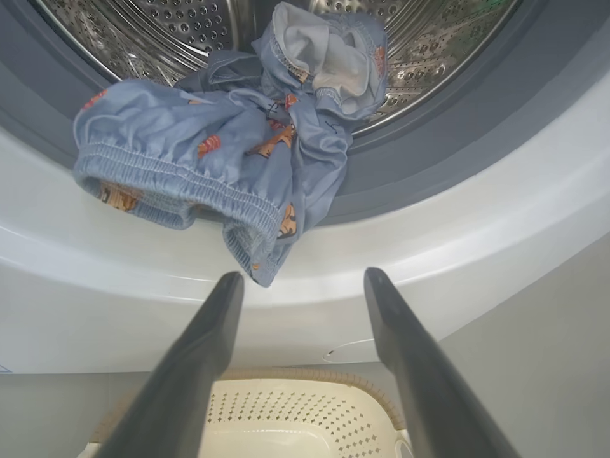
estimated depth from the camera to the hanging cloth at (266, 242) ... 15.8 cm
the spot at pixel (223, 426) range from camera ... 37.0 cm
